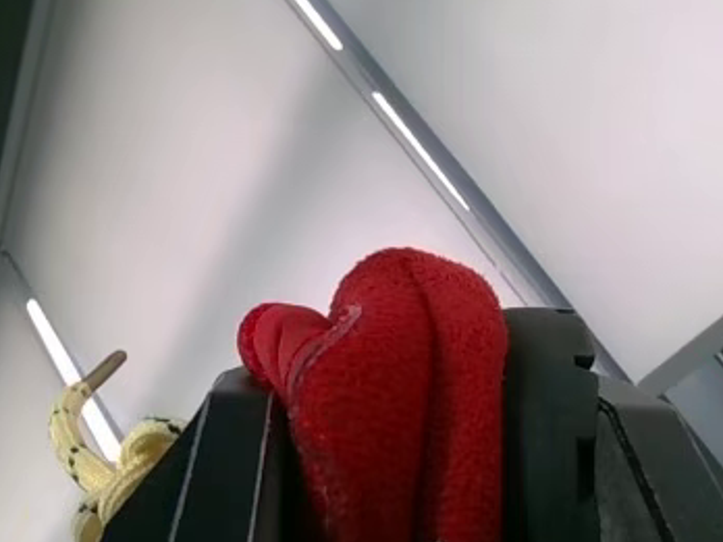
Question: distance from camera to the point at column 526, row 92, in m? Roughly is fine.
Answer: 1.02

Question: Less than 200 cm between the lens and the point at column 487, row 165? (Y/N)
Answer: Y

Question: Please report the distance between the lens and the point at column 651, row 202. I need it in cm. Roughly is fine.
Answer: 94

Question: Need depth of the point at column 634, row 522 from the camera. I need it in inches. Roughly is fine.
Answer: 3

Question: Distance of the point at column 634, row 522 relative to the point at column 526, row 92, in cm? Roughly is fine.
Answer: 100

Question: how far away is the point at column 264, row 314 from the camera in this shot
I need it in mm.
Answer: 92

